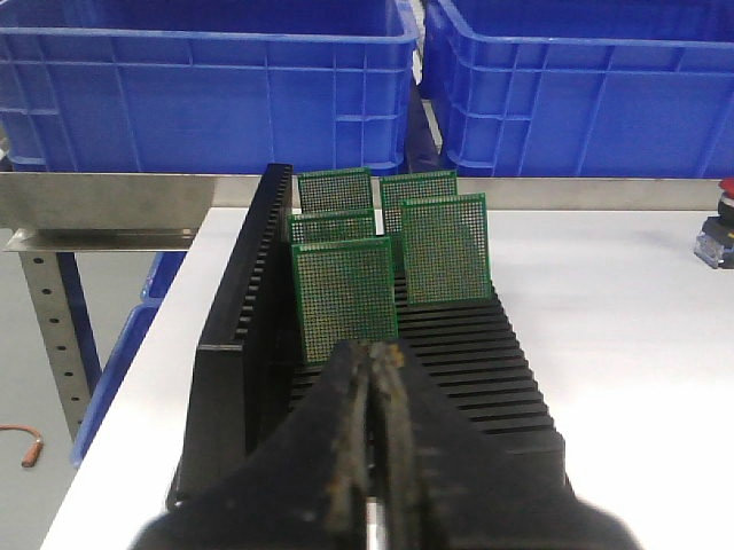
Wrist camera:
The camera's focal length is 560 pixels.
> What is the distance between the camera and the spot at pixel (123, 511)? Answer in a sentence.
The spot at pixel (123, 511) appears at a camera distance of 28.0 cm.
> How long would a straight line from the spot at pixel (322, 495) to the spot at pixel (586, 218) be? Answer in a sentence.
A string stretched from the spot at pixel (322, 495) to the spot at pixel (586, 218) would measure 57.6 cm.
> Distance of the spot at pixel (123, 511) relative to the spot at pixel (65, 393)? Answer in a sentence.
The spot at pixel (123, 511) lies at a distance from the spot at pixel (65, 393) of about 60.9 cm.
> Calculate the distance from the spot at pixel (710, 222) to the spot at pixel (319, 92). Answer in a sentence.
The 3D distance between the spot at pixel (710, 222) and the spot at pixel (319, 92) comes to 37.0 cm.
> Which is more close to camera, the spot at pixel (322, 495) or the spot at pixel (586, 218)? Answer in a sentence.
Of the spot at pixel (322, 495) and the spot at pixel (586, 218), the camera is closer to the spot at pixel (322, 495).
